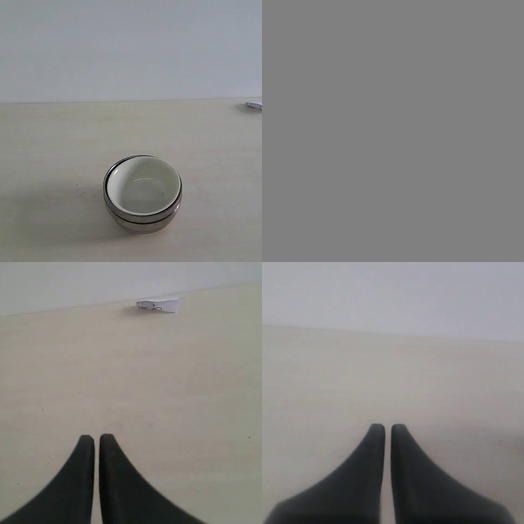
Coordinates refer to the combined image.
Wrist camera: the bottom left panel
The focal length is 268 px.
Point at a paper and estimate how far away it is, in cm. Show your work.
Pixel: (159, 303)
Edge pixels: (136, 305), (178, 305)
Size in the image = 178 - 136 = 42 px
Physical size: about 9.4 cm
Distance from the camera = focal length * physical size / size in the image = 268 * 9.4 / 42 = 60.0 cm
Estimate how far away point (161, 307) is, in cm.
56.8
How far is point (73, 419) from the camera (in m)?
0.363
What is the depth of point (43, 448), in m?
0.331
